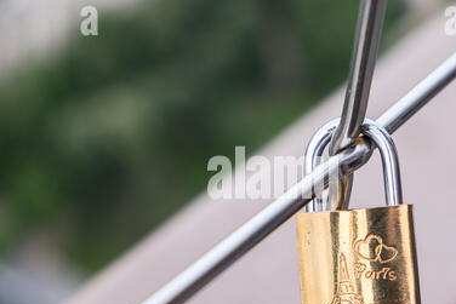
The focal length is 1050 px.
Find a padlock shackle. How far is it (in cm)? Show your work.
Location: (315, 160)
Opposite edges: (319, 127), (331, 208)
Span in pixels = sqrt((331 - 319)^2 + (208 - 127)^2) = 82 px
True span: about 2.8 cm
Distance = focal length * true span / span in pixels = 1050 * 2.8 / 82 = 35.9 cm
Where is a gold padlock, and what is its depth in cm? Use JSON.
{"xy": [360, 251], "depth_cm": 35.2}
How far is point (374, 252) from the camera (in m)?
0.35
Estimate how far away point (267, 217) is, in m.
0.33
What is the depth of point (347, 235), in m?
0.35
